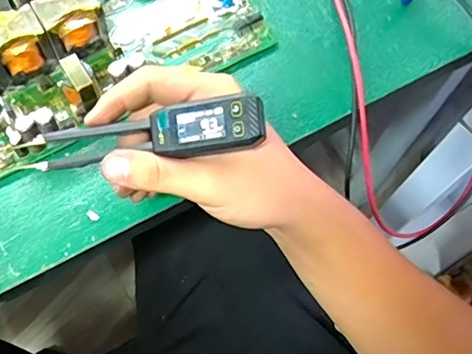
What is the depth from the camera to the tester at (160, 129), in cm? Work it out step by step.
Edges: (33, 166), (266, 124)
True span parallel to the image plane ≈ 12.8 cm
Span in pixels = √((266 - 33)² + (166 - 124)²) = 237 px
Focal length ≈ 500 px
Distance = focal length × true span / span in pixels = 500 × 12.8 / 237 = 27.0 cm
